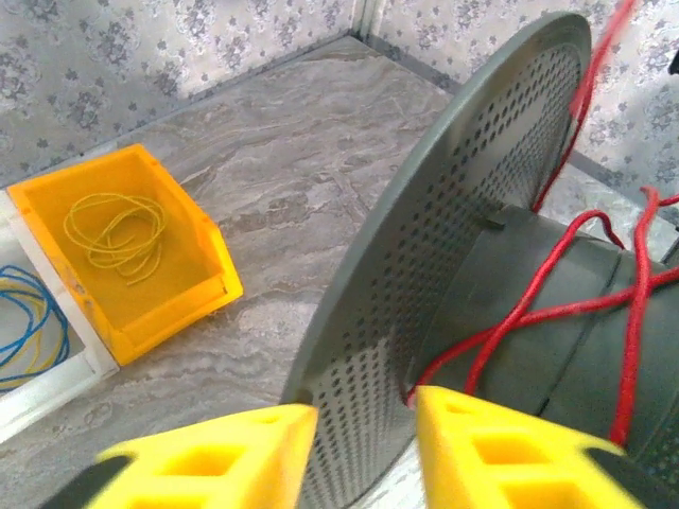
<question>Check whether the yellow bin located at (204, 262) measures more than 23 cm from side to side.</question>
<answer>No.</answer>
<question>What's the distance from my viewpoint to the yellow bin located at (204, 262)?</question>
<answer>415 mm.</answer>
